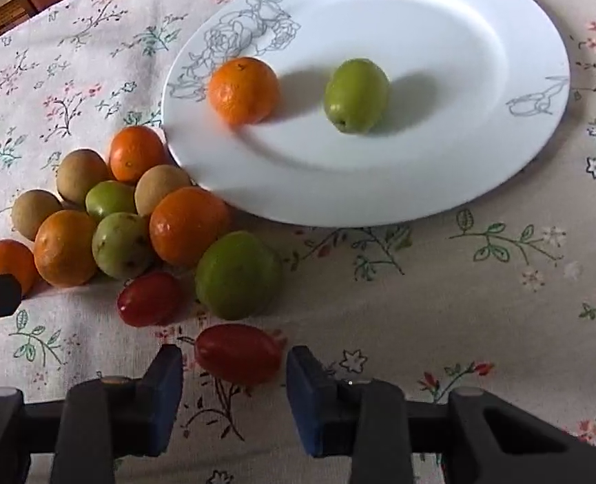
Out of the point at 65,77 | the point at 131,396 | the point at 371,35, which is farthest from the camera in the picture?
the point at 65,77

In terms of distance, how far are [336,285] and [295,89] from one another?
111mm

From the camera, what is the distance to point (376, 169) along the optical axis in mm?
211

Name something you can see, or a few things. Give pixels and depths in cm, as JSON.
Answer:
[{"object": "red cherry tomato", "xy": [238, 352], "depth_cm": 17.0}, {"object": "white plate", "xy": [444, 160], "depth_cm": 20.0}]

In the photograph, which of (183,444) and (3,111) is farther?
(3,111)

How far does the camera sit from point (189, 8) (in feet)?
1.085

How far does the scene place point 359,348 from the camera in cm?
17.8

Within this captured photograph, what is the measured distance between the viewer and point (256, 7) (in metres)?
0.290

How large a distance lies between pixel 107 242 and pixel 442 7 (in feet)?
0.713

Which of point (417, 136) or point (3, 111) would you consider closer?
point (417, 136)

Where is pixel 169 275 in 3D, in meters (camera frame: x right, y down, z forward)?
(-0.051, 0.013, 0.200)

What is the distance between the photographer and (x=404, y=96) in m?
0.232

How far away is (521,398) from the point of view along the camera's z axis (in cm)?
15.3

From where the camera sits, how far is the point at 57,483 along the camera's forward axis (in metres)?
0.058

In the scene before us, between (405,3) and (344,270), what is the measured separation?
17.1 cm

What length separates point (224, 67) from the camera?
0.760ft

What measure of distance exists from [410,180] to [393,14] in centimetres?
12.5

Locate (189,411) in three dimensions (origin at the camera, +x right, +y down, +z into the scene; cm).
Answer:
(-3.9, 6.2, 17.8)
